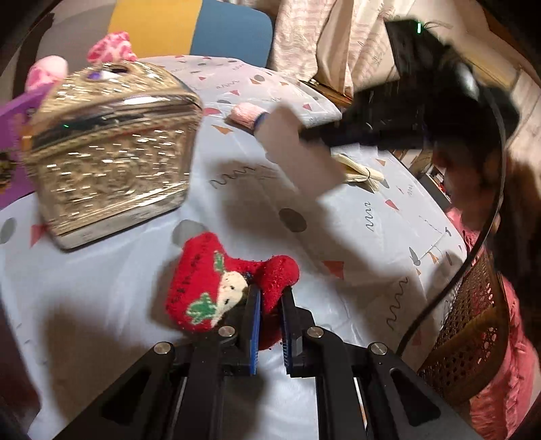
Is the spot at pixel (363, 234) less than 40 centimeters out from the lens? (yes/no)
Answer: yes
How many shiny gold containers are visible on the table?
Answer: There is one shiny gold container on the table.
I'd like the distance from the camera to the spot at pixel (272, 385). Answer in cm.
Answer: Approximately 10.4 centimeters.
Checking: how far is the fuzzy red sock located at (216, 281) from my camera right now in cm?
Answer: I'd say 10.2 centimeters.
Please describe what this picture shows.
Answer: The picture shows a black gripper at a soft red item with green and white details on a table with a patterned light covering, with a shiny gold container to the left and another black device extending in from the right.
